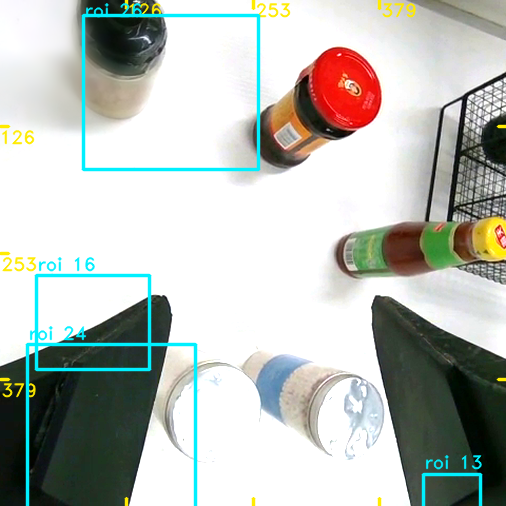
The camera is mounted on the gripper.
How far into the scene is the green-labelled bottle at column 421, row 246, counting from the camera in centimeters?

35.1 centimetres

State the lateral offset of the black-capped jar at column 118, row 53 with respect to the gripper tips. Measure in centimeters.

left: 10.7 centimetres

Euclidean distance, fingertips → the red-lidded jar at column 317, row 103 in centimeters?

21.5 centimetres

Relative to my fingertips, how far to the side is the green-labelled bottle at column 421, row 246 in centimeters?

right: 12.1 centimetres

